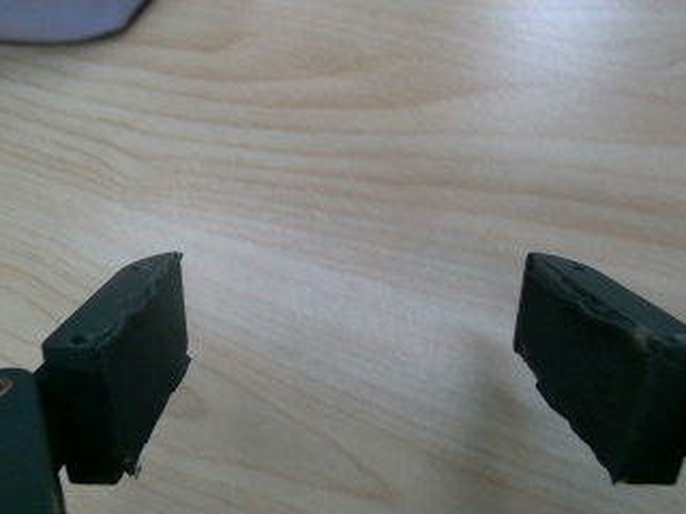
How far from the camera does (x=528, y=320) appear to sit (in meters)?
0.09

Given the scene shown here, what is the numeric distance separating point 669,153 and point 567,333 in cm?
9.4

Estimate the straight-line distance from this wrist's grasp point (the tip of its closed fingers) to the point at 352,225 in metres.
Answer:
0.03

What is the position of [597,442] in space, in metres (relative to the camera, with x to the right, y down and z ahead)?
(0.040, 0.029, 0.076)

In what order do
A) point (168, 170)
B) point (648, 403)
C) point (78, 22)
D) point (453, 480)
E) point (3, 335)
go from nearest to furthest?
point (648, 403) < point (453, 480) < point (3, 335) < point (168, 170) < point (78, 22)

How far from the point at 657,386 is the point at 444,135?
0.335ft

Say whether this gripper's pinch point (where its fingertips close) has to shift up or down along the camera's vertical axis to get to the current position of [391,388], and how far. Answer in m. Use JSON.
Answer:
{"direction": "down", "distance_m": 0.026}

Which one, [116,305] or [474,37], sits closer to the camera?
[116,305]

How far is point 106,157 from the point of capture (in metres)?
0.16

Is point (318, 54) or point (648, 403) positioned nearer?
point (648, 403)

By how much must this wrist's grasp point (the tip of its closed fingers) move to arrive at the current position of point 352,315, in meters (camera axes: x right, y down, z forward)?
(0.001, 0.009, 0.013)

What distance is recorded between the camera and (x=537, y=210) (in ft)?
0.45

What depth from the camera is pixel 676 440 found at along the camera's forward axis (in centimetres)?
6.8

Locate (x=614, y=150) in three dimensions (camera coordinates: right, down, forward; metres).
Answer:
(0.081, -0.032, 0.144)

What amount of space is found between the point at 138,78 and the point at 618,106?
0.17 m

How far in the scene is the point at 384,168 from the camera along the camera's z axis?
14.6 cm

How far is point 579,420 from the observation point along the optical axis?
0.08 m

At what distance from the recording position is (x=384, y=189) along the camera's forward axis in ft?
0.47

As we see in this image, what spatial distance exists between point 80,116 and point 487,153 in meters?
0.14

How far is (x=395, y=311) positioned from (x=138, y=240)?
8.1cm

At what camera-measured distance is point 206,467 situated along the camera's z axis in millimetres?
111

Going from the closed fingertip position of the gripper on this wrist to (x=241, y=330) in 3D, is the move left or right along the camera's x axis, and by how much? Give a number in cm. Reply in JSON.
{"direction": "left", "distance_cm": 3.0}

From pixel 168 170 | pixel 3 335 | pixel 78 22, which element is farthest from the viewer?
pixel 78 22

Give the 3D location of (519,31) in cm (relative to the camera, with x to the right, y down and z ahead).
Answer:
(6.3, -8.1, 16.9)

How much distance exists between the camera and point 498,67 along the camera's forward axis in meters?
0.16

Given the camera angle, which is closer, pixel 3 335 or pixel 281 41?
pixel 3 335

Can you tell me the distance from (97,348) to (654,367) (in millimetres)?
76
